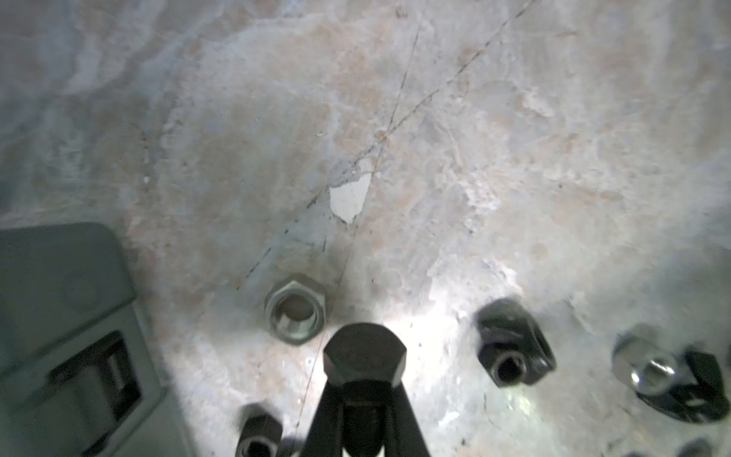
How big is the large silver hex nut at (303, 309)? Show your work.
True span ~ 2.3 cm
Endpoints: (265, 309), (325, 309)
Span in the image = 325 - 265 = 60 px
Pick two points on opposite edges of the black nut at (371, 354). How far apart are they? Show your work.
True span ~ 2.7 cm
Endpoints: (323, 354), (405, 355)
Span in the image = sqrt((405 - 323)**2 + (355 - 354)**2) = 82 px
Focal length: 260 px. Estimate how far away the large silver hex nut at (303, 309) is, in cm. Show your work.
Distance = focal length * true span / span in the image = 260 * 2.3 / 60 = 10.0 cm
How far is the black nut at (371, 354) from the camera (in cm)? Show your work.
Distance = focal length * true span / span in the image = 260 * 2.7 / 82 = 8.6 cm
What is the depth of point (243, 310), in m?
0.112
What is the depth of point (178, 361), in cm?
11.3
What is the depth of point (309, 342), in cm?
11.6
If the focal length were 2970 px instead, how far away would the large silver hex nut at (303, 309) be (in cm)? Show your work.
Distance = focal length * true span / span in the image = 2970 * 2.3 / 60 = 113.8 cm
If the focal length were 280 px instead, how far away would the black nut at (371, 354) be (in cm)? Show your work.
Distance = focal length * true span / span in the image = 280 * 2.7 / 82 = 9.2 cm
